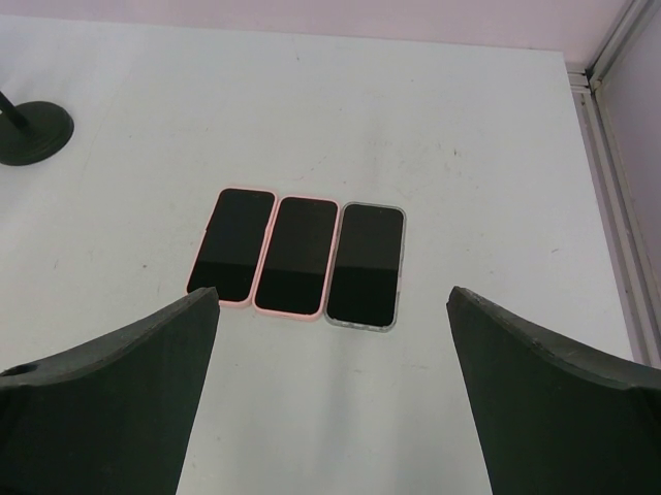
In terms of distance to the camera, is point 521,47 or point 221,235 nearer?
point 221,235

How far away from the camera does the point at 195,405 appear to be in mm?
127

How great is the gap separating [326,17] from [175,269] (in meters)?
0.461

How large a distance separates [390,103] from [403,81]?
1.99 inches

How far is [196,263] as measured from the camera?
45.1 cm

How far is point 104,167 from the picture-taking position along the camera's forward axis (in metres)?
0.530

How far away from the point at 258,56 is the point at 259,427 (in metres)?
0.540

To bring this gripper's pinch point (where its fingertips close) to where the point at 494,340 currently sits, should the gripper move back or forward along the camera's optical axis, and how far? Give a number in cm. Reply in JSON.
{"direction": "back", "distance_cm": 4.3}

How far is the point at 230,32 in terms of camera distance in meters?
0.662

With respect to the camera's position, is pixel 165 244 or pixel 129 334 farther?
pixel 165 244

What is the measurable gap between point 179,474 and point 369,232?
0.368 metres

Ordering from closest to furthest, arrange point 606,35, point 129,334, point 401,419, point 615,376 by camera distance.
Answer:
point 615,376 < point 129,334 < point 401,419 < point 606,35

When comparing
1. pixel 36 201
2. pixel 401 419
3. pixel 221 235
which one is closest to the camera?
pixel 401 419

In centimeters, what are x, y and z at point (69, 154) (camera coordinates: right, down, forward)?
(-36.0, -13.1, 54.1)

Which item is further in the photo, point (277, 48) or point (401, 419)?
point (277, 48)

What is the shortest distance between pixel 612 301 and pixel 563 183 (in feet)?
0.529

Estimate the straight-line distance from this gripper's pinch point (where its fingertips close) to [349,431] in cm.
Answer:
26.8

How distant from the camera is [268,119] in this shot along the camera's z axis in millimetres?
567

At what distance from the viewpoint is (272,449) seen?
0.365 m

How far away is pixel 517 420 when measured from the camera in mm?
93

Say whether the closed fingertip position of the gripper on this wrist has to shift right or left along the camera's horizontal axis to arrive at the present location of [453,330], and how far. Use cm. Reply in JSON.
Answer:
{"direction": "right", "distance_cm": 4.4}

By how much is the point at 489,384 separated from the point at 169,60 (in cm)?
69.1

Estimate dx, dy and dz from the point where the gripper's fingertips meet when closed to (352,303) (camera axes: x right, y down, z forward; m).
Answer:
(0.019, 0.039, 0.274)

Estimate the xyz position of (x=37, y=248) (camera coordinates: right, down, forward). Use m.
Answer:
(-0.351, -0.003, 0.472)

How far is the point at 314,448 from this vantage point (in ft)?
1.198

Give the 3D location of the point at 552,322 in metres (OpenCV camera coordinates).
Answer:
(0.226, 0.075, 0.419)

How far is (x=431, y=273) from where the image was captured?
1.468 ft
